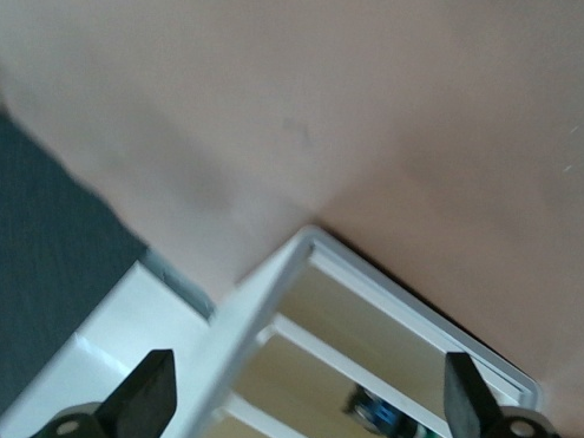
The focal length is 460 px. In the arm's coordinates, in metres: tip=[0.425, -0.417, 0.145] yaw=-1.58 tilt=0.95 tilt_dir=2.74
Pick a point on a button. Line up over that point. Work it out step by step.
Button: at (392, 429)
Going straight down, the gripper lands at: (452, 113)
Offset right in the image ≈ 0.033 m (measured parallel to the ground, though from here the point appears left of the landing spot)
Offset up in the image ≈ -0.260 m
Image right, in the arm's axes = (cos(yaw), sin(yaw)) = (cos(-1.58), sin(-1.58)) = (-0.009, -1.000)
Image up, in the arm's axes = (-sin(yaw), cos(yaw)) = (1.000, -0.009)
Move = offset right × image right + offset up × image up = 0.033 × (-0.009, -1.000) + (-0.260) × (1.000, -0.009) = (-0.260, -0.031) m
New position = tip + move = (0.425, -0.417) + (-0.260, -0.031) = (0.165, -0.448) m
Distance to move = √((-0.260)² + (-0.031)²) = 0.262 m
Already lined up (within 0.02 m)? 0.262 ≥ 0.02, so no
